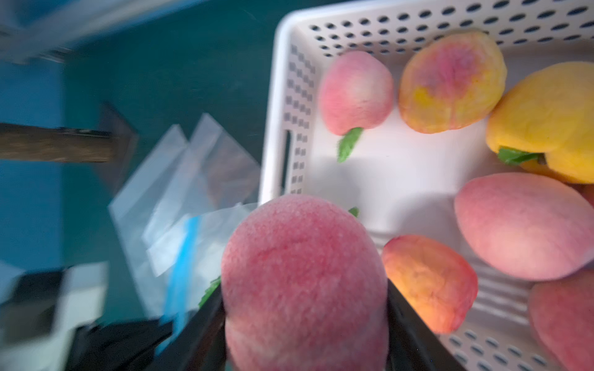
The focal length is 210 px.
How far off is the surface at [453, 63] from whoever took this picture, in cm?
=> 15 centimeters
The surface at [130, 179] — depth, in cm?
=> 42 centimeters
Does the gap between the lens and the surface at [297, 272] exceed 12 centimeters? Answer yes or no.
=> no
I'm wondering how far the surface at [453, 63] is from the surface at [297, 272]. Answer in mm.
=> 175 millimeters
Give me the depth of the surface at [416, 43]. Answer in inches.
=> 7 inches
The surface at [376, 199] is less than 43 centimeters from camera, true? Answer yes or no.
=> yes
